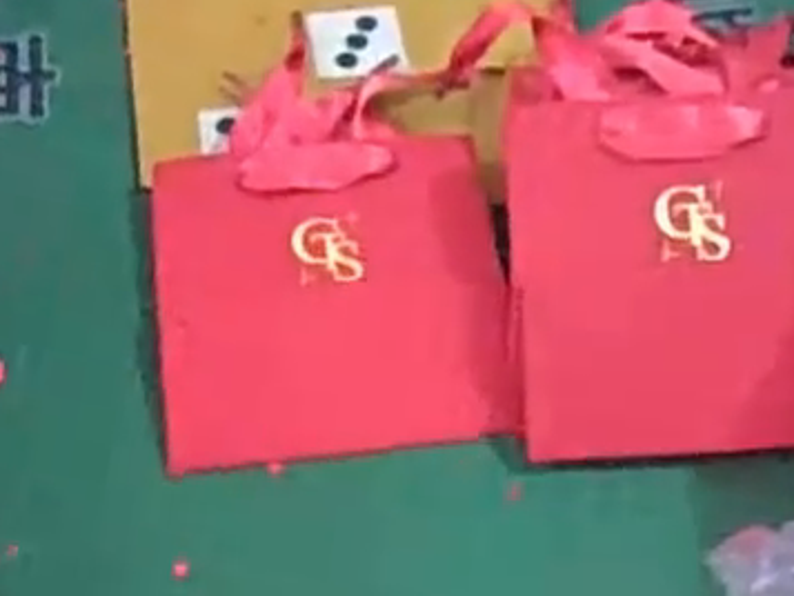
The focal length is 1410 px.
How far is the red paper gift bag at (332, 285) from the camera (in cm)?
58.8
